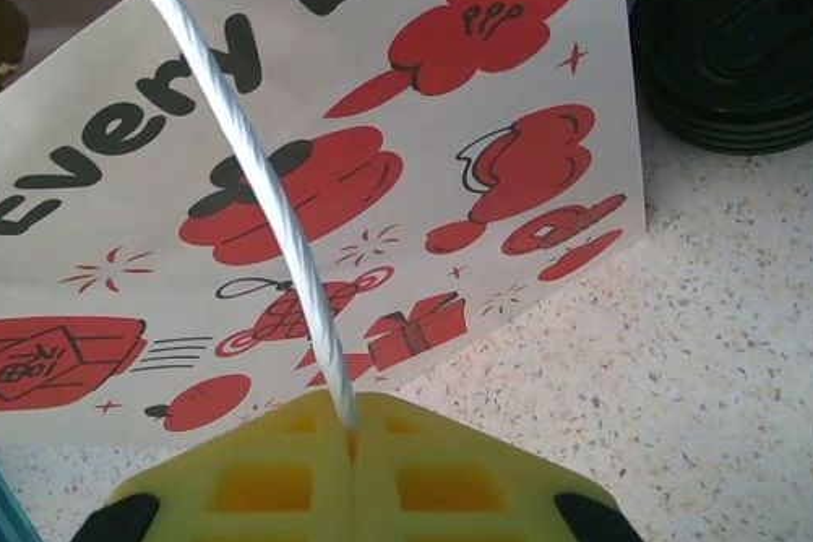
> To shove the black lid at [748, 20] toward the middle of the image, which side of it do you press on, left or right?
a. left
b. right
b
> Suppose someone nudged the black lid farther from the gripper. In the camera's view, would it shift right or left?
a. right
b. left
a
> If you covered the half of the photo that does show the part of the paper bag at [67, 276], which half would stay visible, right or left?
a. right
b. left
a
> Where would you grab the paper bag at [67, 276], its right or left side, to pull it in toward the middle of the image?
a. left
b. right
b
